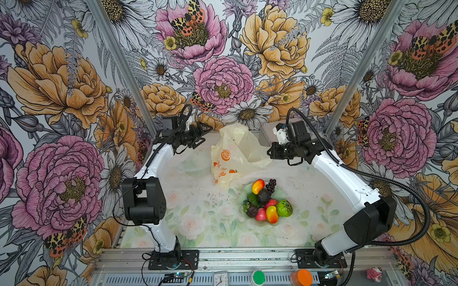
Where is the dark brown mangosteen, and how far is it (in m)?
(252, 211), 0.808 m
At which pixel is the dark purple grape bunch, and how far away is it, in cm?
(270, 186), 90.5 cm
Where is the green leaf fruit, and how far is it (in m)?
(253, 198), 0.864 m
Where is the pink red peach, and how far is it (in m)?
(261, 215), 0.814 m
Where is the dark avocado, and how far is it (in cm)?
(264, 195), 83.0 cm
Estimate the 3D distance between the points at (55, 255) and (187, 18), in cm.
100.2
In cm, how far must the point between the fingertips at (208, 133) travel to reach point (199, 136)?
10.1
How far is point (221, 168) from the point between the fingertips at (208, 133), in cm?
18.3
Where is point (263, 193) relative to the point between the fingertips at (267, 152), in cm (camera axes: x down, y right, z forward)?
18.7, -1.4, 1.7
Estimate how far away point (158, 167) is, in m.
0.544
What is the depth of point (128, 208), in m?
0.488
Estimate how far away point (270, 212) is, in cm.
78.8
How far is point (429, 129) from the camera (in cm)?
63.3
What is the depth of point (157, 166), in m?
0.546
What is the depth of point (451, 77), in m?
0.568
